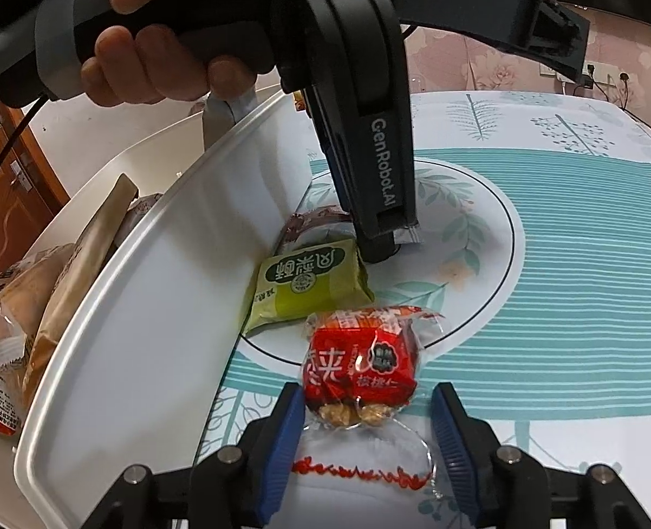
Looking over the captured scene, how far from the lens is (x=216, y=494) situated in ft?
0.194

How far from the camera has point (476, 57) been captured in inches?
37.68

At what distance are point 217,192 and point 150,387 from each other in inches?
3.67

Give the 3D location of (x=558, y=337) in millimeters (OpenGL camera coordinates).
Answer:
(102, -30, -117)

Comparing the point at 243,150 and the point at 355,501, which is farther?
the point at 243,150

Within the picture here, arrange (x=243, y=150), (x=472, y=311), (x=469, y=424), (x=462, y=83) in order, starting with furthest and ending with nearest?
(x=462, y=83)
(x=243, y=150)
(x=472, y=311)
(x=469, y=424)

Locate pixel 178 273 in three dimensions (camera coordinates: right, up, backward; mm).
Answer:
(-62, -2, -129)

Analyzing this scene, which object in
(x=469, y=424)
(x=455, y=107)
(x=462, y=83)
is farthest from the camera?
(x=462, y=83)

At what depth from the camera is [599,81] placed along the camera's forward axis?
779 millimetres

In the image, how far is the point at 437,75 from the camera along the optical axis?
42.01 inches

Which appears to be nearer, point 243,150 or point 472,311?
point 472,311

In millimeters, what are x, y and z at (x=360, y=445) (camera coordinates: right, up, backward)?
(12, -70, -114)

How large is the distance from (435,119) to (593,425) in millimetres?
321

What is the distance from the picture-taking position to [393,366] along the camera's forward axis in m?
0.110

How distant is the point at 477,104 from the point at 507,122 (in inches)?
2.70

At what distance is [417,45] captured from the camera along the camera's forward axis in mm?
1007

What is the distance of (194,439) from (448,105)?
40.2cm

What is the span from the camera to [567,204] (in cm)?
17.5

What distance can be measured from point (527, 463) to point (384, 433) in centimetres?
6.5

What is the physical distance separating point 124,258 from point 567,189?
258 millimetres

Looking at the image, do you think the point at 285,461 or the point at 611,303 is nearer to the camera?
the point at 285,461

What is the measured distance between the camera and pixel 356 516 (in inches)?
3.70

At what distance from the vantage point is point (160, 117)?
196.8cm
